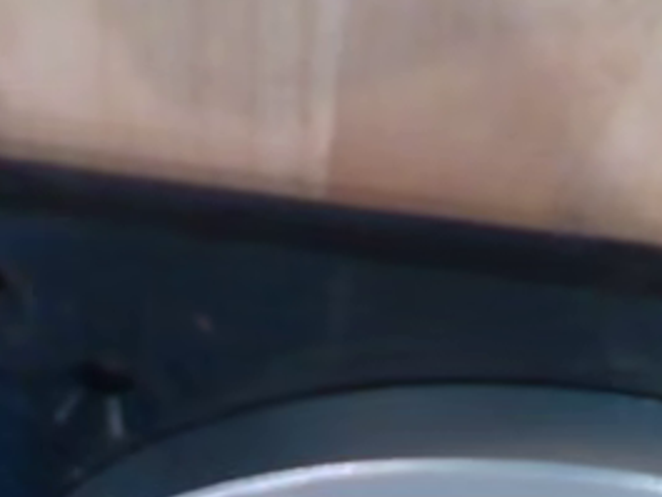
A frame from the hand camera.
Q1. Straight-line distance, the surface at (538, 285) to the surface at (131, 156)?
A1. Approximately 35 mm.

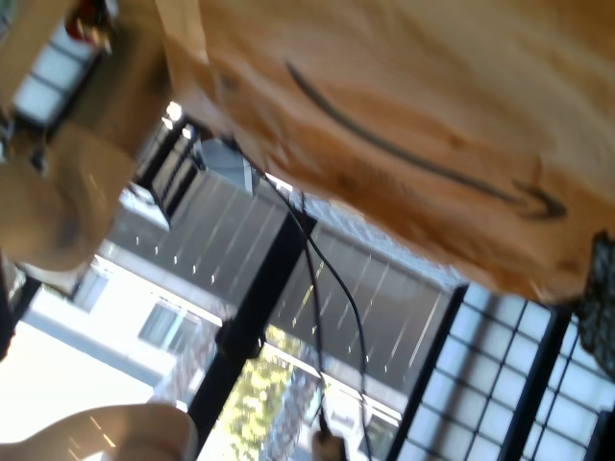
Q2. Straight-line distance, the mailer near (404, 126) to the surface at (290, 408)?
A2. Approximately 2961 mm.

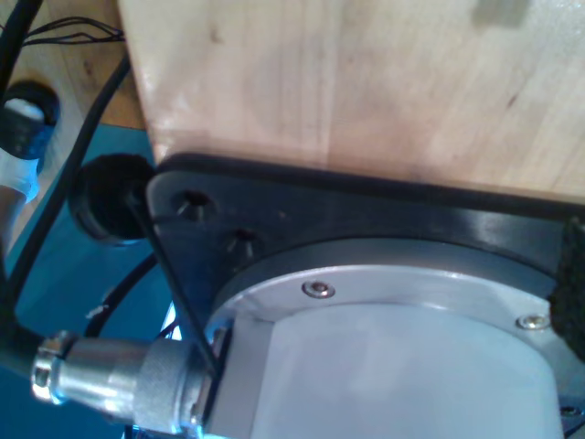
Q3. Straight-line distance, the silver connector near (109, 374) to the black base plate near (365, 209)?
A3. Approximately 83 mm.

